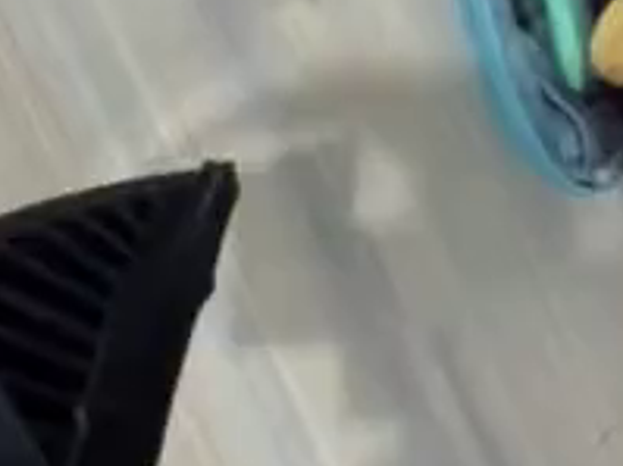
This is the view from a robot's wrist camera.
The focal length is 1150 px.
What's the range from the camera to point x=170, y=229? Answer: 169 mm
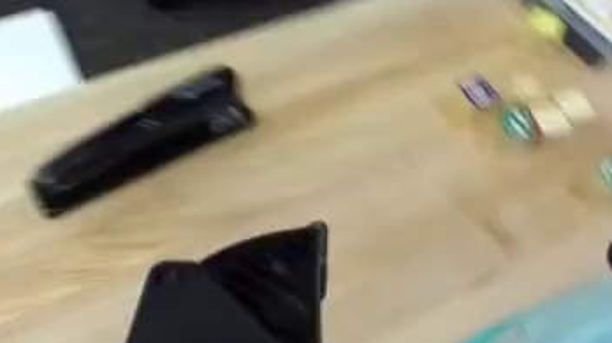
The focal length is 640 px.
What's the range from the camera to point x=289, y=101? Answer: 555 mm
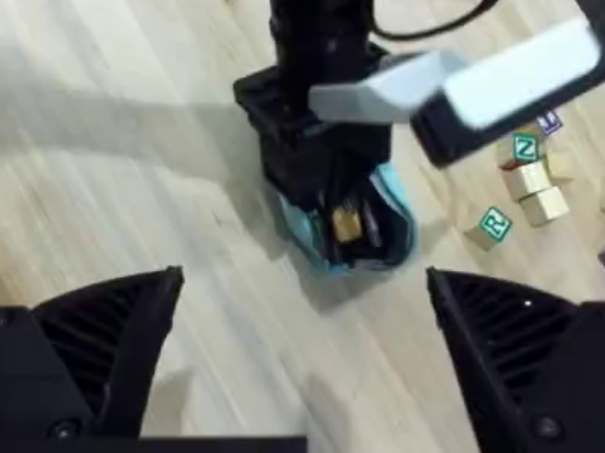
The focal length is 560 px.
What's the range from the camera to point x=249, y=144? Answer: 544 mm
